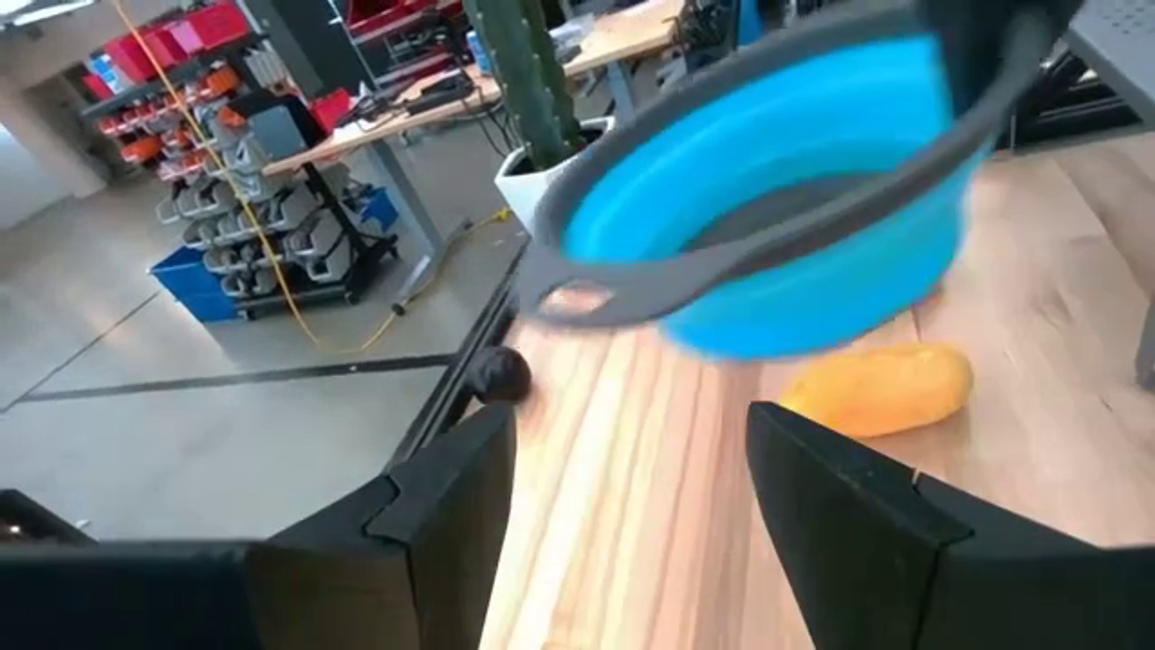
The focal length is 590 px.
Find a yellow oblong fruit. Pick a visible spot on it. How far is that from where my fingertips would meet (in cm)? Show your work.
Where the fingertips would meet: at (636, 432), depth ≈ 11.0 cm
Yellow oblong fruit: at (879, 390), depth ≈ 35.5 cm
Forward = object depth - fingertip depth = 35.5 - 11.0 = 24.5 cm
Right of the fingertips ≈ 17.2 cm
Down from the fingertips ≈ 1.8 cm
Distance = sqrt(forward^2 + right^2 + down^2) = sqrt(24.5^2 + 17.2^2 + 1.8^2) = 30.0 cm
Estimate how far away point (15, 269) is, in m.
4.949
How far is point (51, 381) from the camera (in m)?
3.728
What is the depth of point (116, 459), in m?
2.628
